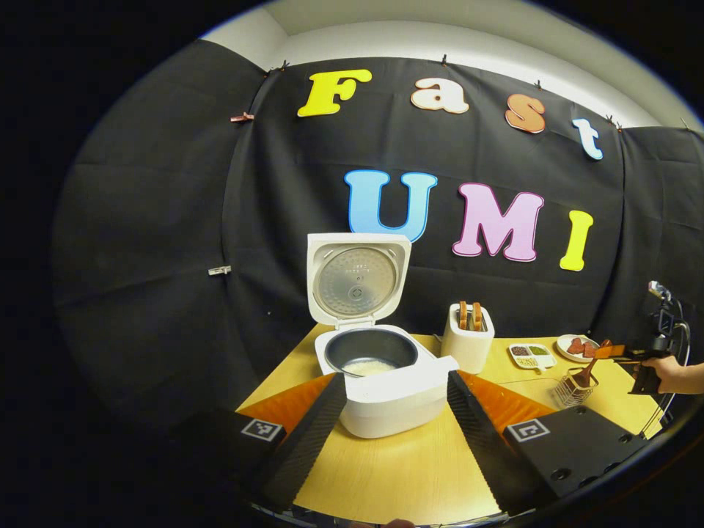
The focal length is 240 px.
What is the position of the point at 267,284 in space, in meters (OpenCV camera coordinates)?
(-0.364, 0.097, 0.953)

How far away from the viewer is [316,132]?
793mm

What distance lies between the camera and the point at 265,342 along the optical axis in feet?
3.273

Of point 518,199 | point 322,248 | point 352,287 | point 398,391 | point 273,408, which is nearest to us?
point 273,408

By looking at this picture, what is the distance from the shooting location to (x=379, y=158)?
0.781 m

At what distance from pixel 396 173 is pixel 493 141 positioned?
1.411 ft

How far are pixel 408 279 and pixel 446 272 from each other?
0.483 ft

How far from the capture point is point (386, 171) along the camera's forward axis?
789 mm

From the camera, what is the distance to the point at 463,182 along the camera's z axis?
740 mm

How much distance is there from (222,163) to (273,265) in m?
0.545

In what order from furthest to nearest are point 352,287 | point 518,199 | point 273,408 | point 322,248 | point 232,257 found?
point 232,257, point 518,199, point 352,287, point 322,248, point 273,408

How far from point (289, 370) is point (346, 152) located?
0.852 metres

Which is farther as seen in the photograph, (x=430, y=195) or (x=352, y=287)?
(x=430, y=195)

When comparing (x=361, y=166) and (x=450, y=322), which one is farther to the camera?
(x=361, y=166)

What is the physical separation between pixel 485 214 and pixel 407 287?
1.413ft

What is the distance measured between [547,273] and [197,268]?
4.592 ft

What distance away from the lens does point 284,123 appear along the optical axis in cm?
80.1

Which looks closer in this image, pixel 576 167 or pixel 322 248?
pixel 322 248

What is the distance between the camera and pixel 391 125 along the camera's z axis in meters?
0.740

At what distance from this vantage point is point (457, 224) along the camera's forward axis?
2.549 ft

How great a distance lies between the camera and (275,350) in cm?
101.5

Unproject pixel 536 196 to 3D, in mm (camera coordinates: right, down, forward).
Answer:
(706, -316, 674)

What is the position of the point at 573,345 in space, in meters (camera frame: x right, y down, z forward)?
(0.810, 0.353, 0.532)
